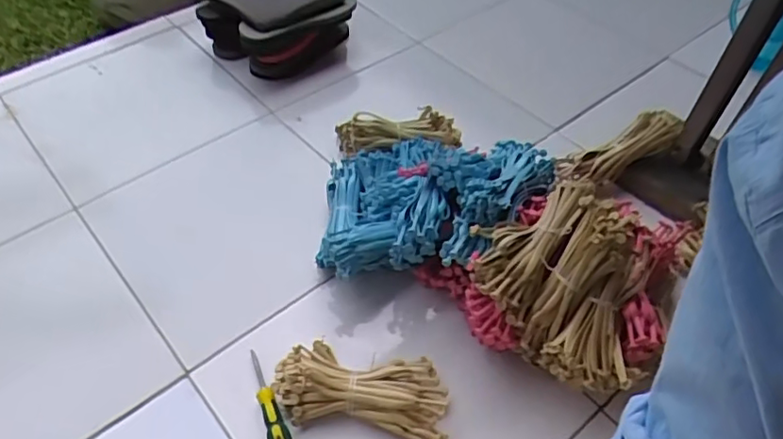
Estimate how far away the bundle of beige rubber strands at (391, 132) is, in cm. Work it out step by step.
Endpoints: (337, 141), (460, 131)
Real span ≈ 22.7 cm
Apparent span = √((460 - 337)² + (141 - 131)²) = 123 px
Focal length ≈ 590 px
Distance = focal length · real span / apparent span = 590 · 22.7 / 123 = 108.9 cm
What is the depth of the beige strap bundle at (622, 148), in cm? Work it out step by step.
Endpoints: (560, 178), (674, 114)
Real span ≈ 22.5 cm
Apparent span = √((674 - 560)² + (178 - 114)²) = 131 px
Distance = focal length · real span / apparent span = 590 · 22.5 / 131 = 101.3 cm
